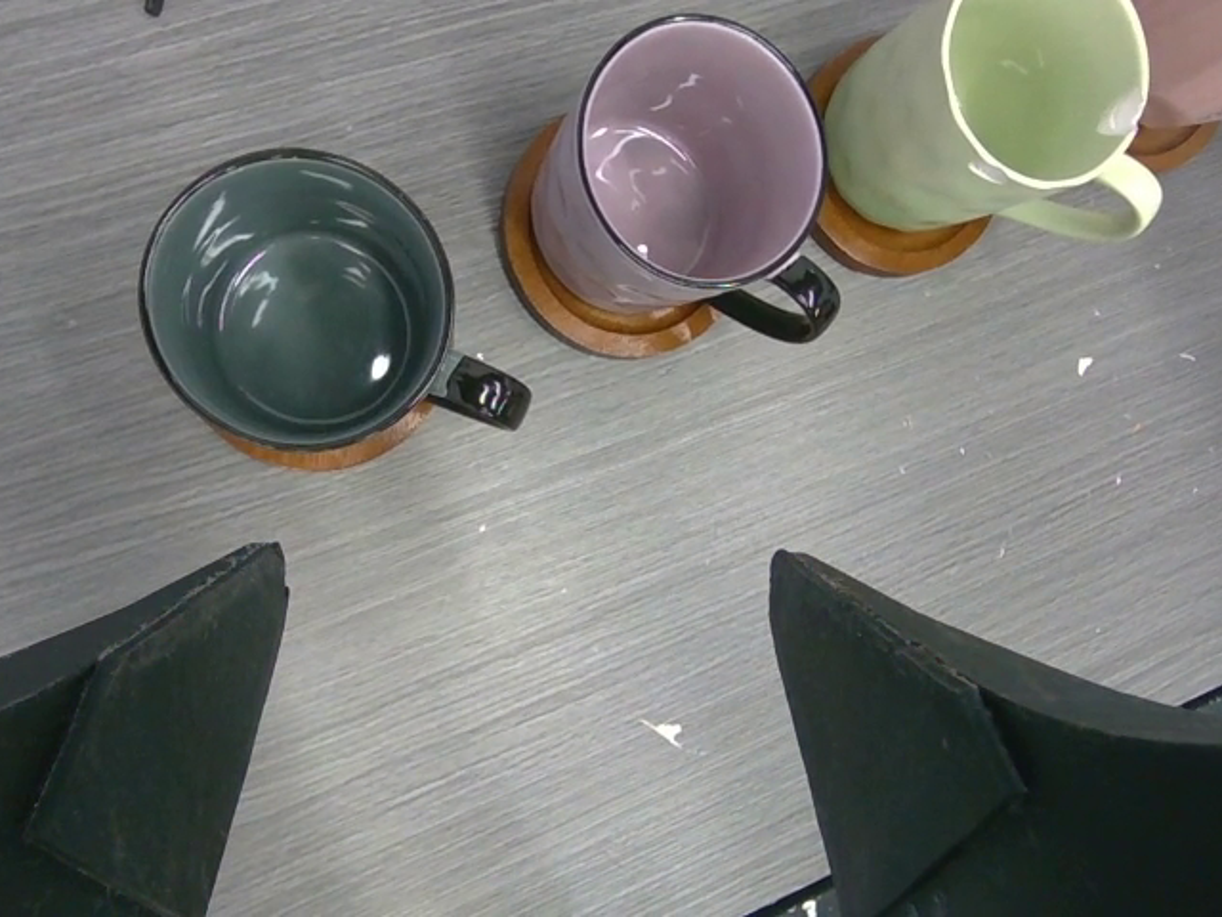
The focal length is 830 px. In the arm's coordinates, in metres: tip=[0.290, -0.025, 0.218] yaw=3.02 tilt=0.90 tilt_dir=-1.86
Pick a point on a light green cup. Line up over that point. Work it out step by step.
Light green cup: pixel (991, 100)
Going straight down, the gripper lands at: (434, 510)
Gap right in the image ≈ 0.229 m
Gap up in the image ≈ 0.172 m
Image right, in the arm's axes = (cos(yaw), sin(yaw)) = (cos(3.02), sin(3.02)) = (-0.993, 0.121)
Image up, in the arm's axes = (-sin(yaw), cos(yaw)) = (-0.121, -0.993)
Move = gap right × image right + gap up × image up = 0.229 × (-0.993, 0.121) + 0.172 × (-0.121, -0.993) = (-0.248, -0.143) m
New position = tip + move = (0.290, -0.025) + (-0.248, -0.143) = (0.042, -0.168) m
Length of the move = √((-0.248)² + (-0.143)²) = 0.286 m
Lined up to begin with (within 0.02 m)? 0.286 ≥ 0.02, so no
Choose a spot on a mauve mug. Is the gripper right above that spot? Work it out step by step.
Mauve mug: pixel (682, 176)
Going straight down, the gripper lands at: (434, 510)
Gap right in the image ≈ 0.103 m
Gap up in the image ≈ 0.140 m
Image right, in the arm's axes = (cos(yaw), sin(yaw)) = (cos(3.02), sin(3.02)) = (-0.993, 0.121)
Image up, in the arm's axes = (-sin(yaw), cos(yaw)) = (-0.121, -0.993)
Move = gap right × image right + gap up × image up = 0.103 × (-0.993, 0.121) + 0.140 × (-0.121, -0.993) = (-0.119, -0.127) m
New position = tip + move = (0.290, -0.025) + (-0.119, -0.127) = (0.171, -0.152) m
Length of the move = √((-0.119)² + (-0.127)²) = 0.174 m
Lined up (within 0.02 m)? 0.174 ≥ 0.02, so no
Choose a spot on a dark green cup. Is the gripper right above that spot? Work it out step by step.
Dark green cup: pixel (293, 276)
Going straight down, the gripper lands at: (434, 510)
Gap right in the image ≈ -0.057 m
Gap up in the image ≈ 0.092 m
Image right, in the arm's axes = (cos(yaw), sin(yaw)) = (cos(3.02), sin(3.02)) = (-0.993, 0.121)
Image up, in the arm's axes = (-sin(yaw), cos(yaw)) = (-0.121, -0.993)
Move = gap right × image right + gap up × image up = -0.057 × (-0.993, 0.121) + 0.092 × (-0.121, -0.993) = (0.045, -0.098) m
New position = tip + move = (0.290, -0.025) + (0.045, -0.098) = (0.335, -0.123) m
Length of the move = √(0.045² + (-0.098)²) = 0.108 m
Lined up (within 0.02 m)? 0.108 ≥ 0.02, so no
